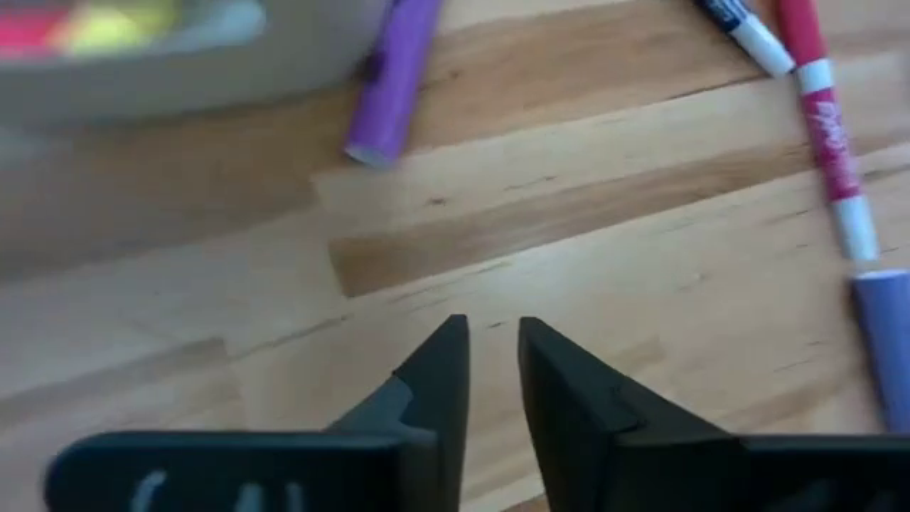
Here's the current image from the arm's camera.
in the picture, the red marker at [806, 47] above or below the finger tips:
Above.
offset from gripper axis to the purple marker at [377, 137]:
Left by 1.5 inches; up by 1.6 inches.
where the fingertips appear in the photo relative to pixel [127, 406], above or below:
Above.
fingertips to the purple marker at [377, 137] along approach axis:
2.5 inches.
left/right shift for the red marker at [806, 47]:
Right by 5.6 inches.
